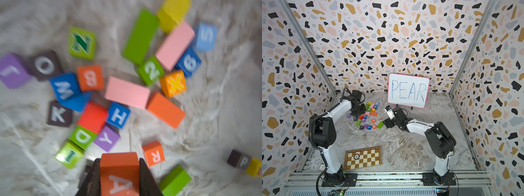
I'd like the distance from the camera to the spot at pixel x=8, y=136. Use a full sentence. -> The spot at pixel x=8, y=136 is at a depth of 0.140 m.
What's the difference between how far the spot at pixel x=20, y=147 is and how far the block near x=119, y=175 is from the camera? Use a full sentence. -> Subtracting the depth of the block near x=119, y=175 from that of the spot at pixel x=20, y=147 gives 0.069 m.
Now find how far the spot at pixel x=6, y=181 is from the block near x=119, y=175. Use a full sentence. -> The spot at pixel x=6, y=181 lies at a distance from the block near x=119, y=175 of about 0.205 m.
